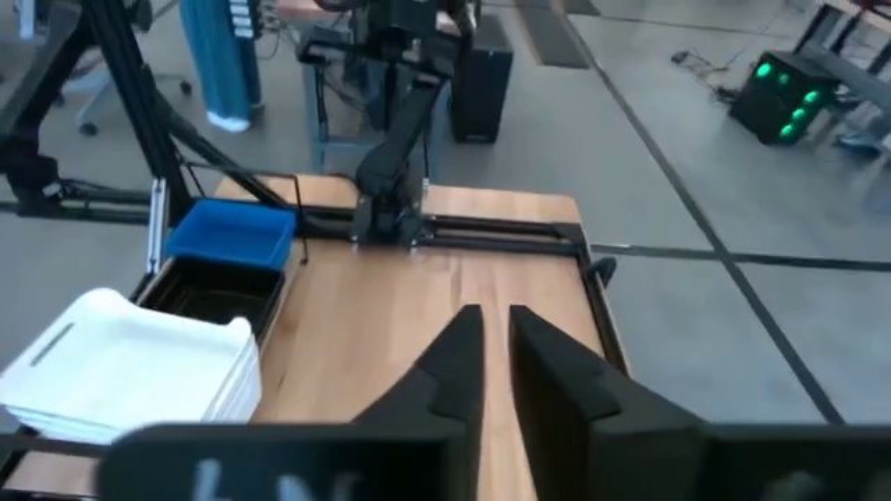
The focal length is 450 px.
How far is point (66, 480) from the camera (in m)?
0.49
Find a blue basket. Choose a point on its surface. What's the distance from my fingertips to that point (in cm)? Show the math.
Where the fingertips would meet: at (488, 327), depth ≈ 10.9 cm
Blue basket: at (230, 231), depth ≈ 72.3 cm
Ahead = object depth − fingertip depth = 72.3 − 10.9 = 61.4 cm
Right of the fingertips ≈ -35.4 cm
Down from the fingertips ≈ -4.9 cm
Distance = √(ahead² + right² + down²) = √(61.4² + (-35.4)² + (-4.9)²) = 71.0 cm
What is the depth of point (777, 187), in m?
2.80
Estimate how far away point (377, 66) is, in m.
0.55
